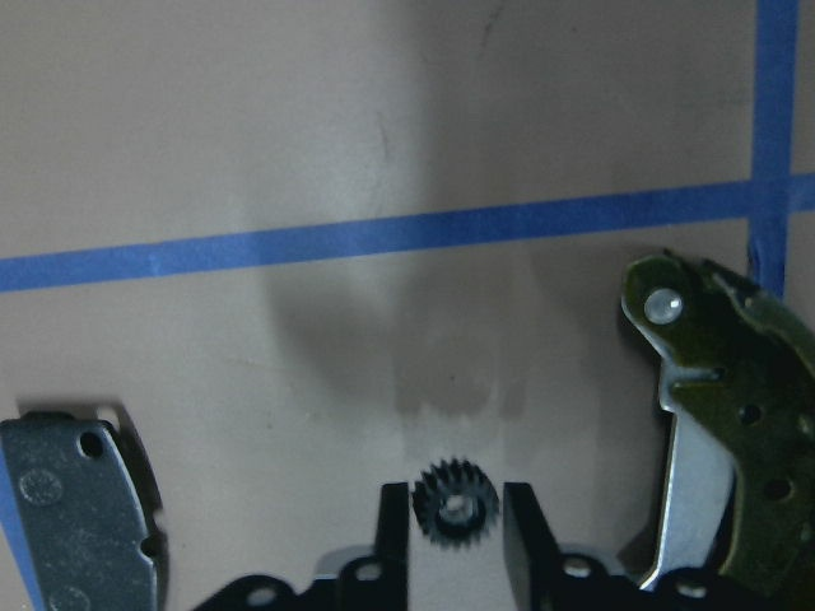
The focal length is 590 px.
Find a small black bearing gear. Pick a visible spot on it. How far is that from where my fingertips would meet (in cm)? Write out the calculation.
Where the fingertips would meet: pixel (456, 519), depth ≈ 16.0 cm
Small black bearing gear: pixel (453, 497), depth ≈ 15.7 cm
Forward = object depth - fingertip depth = 15.7 - 16.0 = -0.3 cm
Right of the fingertips ≈ -0.1 cm
Down from the fingertips ≈ -0.7 cm
Distance = sqrt(forward^2 + right^2 + down^2) = sqrt((-0.3)^2 + (-0.1)^2 + (-0.7)^2) = 0.8 cm
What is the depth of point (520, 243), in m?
0.16
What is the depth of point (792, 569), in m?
0.17
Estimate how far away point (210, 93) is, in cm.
15.4
